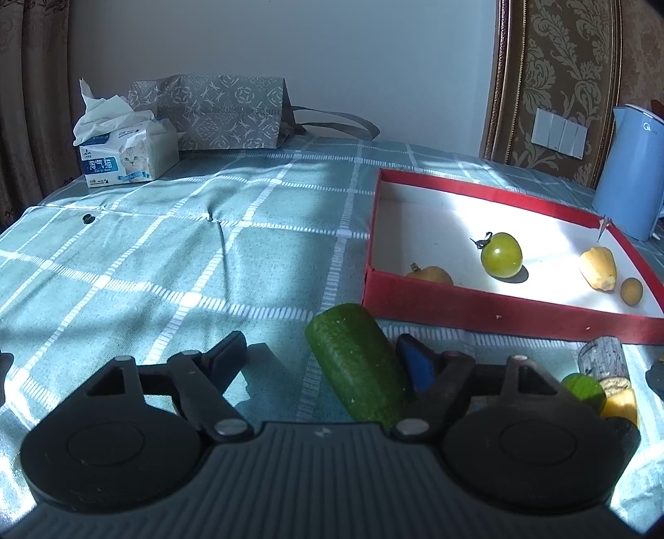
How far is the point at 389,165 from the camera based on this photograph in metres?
0.426

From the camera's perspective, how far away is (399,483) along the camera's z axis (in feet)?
0.144

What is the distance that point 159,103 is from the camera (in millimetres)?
409

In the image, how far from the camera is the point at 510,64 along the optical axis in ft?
1.577

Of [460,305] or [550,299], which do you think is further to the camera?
[550,299]

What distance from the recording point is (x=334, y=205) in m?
0.315

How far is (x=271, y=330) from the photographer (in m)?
0.173

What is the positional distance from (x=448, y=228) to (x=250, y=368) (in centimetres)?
21.8

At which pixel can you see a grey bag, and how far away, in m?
(207, 112), 0.433 m

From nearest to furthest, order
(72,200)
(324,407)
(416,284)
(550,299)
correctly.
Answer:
(324,407) < (416,284) < (550,299) < (72,200)

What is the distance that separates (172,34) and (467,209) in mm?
848

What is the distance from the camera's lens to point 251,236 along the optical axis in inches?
10.03

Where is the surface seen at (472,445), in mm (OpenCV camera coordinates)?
(31, 38, 50)

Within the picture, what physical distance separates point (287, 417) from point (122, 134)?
410 millimetres

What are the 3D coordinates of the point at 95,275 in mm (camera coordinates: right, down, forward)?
(-187, 10, 204)

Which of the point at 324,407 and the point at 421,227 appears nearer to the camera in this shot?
the point at 324,407

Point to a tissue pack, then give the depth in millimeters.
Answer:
[125,157], 337 millimeters

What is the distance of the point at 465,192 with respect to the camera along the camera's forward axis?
0.309 m

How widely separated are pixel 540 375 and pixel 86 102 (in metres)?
0.526
